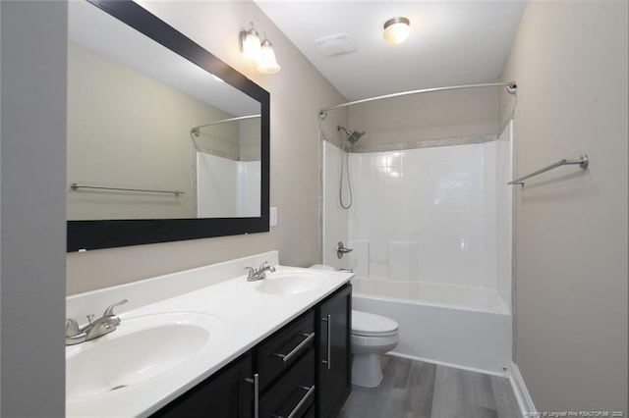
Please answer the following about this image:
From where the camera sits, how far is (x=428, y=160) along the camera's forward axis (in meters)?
2.93

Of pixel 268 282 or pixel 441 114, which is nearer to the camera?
pixel 268 282

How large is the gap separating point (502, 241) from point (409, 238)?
86 cm

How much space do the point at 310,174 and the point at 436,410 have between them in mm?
1792

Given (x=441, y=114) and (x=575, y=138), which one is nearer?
(x=575, y=138)

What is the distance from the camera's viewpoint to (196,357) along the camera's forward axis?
692 millimetres

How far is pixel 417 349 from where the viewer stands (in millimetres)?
2199

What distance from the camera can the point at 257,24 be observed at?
1.71 m

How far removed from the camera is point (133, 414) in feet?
1.64

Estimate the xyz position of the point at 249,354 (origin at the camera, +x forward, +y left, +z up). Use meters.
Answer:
(0.80, 0.19, -0.42)

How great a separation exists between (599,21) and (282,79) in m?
1.58

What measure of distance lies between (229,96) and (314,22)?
84 centimetres

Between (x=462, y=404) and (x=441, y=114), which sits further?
(x=441, y=114)

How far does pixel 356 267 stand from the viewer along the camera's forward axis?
10.4 ft

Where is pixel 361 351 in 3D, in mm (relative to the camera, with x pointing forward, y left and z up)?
(1835, -306, -937)

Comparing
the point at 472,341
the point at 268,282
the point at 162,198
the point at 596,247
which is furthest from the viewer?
the point at 472,341

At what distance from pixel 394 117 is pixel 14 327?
128 inches

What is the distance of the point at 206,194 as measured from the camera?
1353 mm

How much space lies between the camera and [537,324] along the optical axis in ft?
4.76

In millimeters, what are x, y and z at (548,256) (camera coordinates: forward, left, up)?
(1287, -1077, -219)

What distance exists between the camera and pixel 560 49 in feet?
3.79

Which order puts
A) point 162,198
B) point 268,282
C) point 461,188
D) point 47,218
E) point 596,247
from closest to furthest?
point 47,218 < point 596,247 < point 162,198 < point 268,282 < point 461,188

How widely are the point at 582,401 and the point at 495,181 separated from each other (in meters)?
2.06
